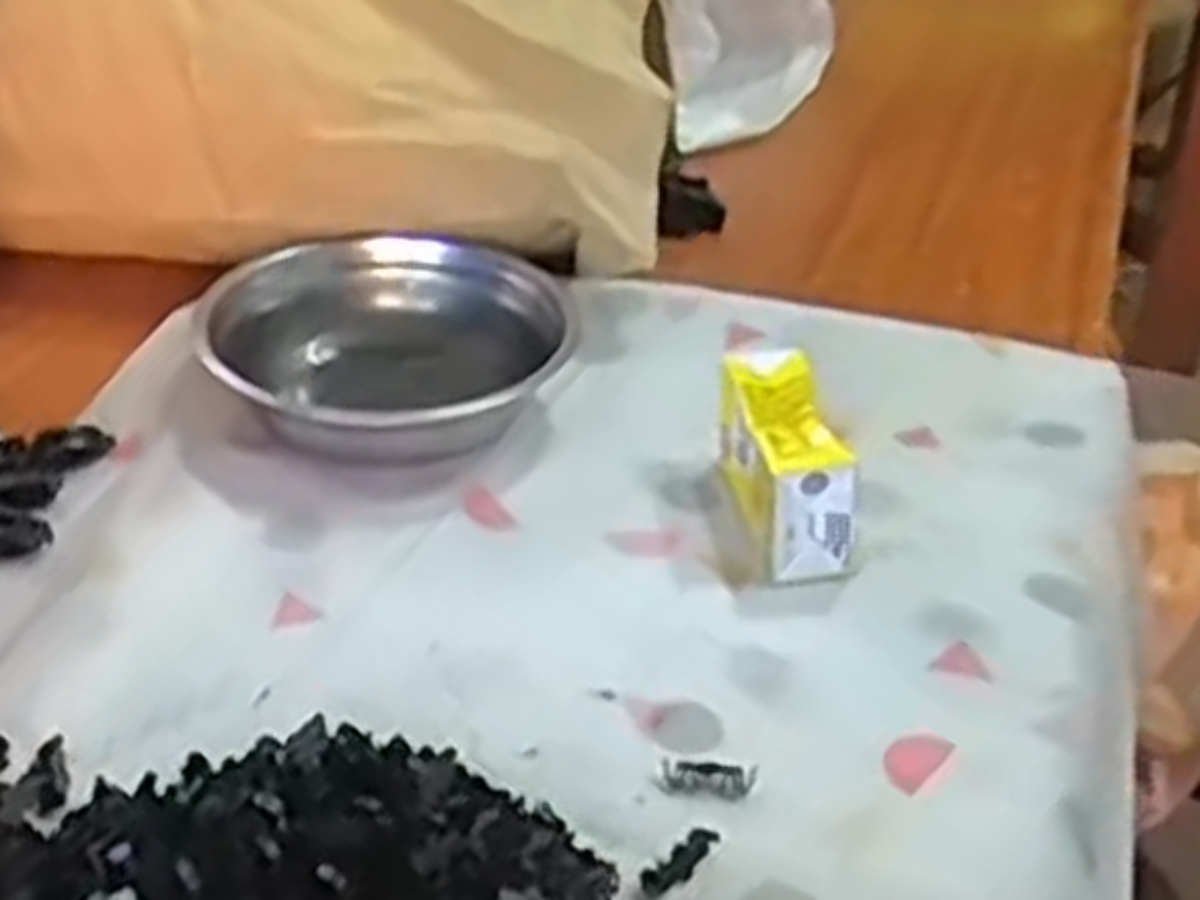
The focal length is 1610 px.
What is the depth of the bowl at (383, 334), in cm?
90.4
